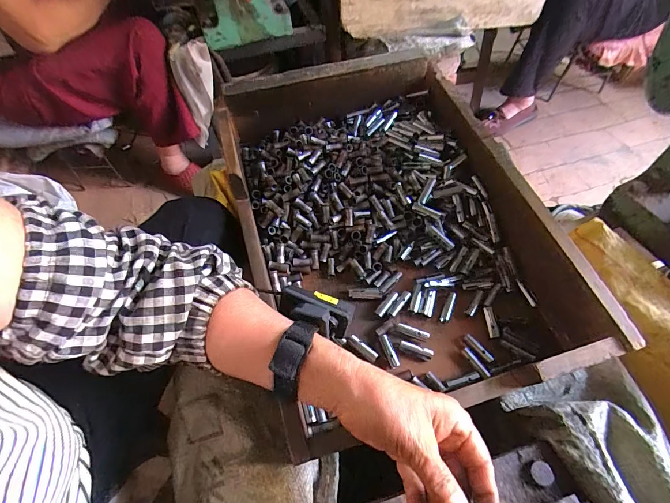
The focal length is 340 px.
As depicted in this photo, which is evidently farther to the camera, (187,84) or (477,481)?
(187,84)

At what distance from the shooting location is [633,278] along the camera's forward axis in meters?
0.465

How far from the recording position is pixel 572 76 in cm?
132.7

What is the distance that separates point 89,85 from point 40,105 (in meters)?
0.132

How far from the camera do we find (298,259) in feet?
1.433

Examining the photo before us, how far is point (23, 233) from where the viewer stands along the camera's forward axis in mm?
222

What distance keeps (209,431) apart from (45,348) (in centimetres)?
19.1

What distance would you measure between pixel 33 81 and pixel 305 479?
99.7cm

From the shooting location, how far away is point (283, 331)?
0.291 meters

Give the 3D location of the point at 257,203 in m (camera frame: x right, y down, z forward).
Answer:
(-0.102, -0.063, 0.452)

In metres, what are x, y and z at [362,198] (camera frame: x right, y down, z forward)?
(0.036, -0.070, 0.451)

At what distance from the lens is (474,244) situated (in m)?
0.438

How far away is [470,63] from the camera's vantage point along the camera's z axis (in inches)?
52.47

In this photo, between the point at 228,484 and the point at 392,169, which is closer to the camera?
the point at 228,484

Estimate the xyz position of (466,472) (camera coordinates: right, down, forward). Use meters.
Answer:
(0.099, 0.167, 0.259)

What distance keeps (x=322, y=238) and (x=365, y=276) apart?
74 millimetres

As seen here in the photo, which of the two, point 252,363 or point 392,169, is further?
point 392,169

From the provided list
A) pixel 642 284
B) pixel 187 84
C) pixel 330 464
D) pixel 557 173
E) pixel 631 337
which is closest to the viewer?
pixel 631 337

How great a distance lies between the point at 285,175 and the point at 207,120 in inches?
23.66

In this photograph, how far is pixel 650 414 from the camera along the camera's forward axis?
1.061ft

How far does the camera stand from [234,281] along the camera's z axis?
1.046 ft

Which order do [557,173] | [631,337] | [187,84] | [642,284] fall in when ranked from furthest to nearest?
[557,173] > [187,84] > [642,284] > [631,337]

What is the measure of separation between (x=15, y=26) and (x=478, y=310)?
0.983m
